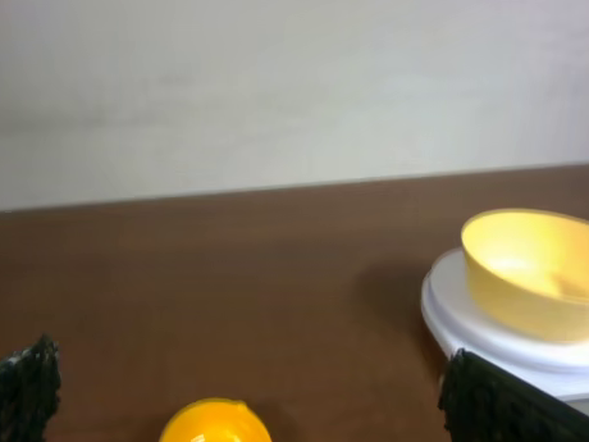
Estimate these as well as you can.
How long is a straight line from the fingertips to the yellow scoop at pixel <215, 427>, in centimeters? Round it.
18cm
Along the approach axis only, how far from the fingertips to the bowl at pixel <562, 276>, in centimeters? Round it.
21cm
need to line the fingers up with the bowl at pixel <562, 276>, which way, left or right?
right
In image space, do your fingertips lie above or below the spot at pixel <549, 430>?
above
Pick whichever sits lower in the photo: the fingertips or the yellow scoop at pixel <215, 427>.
the yellow scoop at pixel <215, 427>
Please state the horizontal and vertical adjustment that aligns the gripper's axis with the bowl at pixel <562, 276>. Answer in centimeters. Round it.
right by 25cm and down by 11cm
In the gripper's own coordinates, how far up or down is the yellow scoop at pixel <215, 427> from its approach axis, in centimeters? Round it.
down by 15cm
